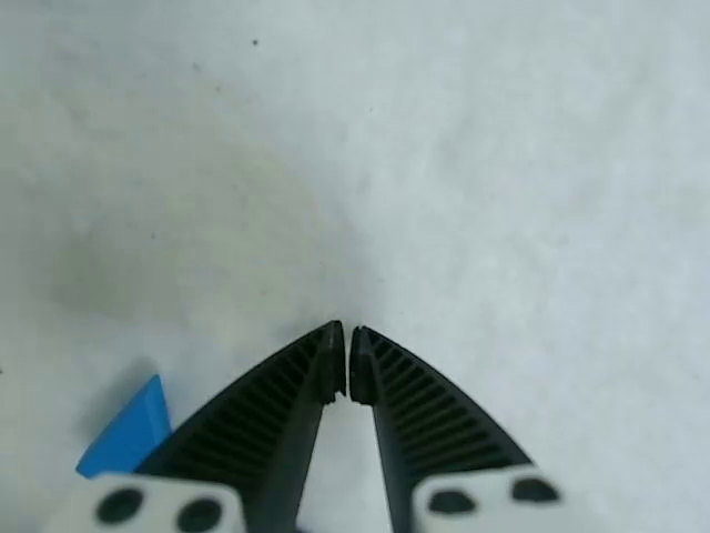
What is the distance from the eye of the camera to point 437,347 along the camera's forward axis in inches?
4.81

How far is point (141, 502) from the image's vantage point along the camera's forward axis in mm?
72

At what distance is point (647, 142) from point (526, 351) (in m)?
0.053

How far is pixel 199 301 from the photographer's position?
121 mm

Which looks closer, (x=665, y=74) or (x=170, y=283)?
(x=665, y=74)

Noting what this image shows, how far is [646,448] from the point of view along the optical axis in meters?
0.130

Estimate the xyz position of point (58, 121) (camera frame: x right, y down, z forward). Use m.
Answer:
(-0.066, -0.031, 0.107)

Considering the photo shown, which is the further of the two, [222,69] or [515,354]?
[515,354]

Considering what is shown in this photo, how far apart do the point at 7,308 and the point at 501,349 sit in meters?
0.123

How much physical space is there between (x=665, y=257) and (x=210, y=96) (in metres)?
0.104

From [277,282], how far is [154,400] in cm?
4.4

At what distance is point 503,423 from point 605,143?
0.072 metres

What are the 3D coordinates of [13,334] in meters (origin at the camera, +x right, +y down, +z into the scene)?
(-0.090, 0.017, 0.128)

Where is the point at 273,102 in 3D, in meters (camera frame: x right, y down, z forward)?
(-0.019, -0.034, 0.103)

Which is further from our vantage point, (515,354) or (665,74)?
(515,354)

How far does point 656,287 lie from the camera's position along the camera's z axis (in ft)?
0.373

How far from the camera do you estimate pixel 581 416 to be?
5.02 inches

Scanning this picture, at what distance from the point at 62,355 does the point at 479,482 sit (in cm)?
11.0

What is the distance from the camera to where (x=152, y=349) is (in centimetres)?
12.7

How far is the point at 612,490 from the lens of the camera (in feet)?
0.445

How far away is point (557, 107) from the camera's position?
0.101 metres
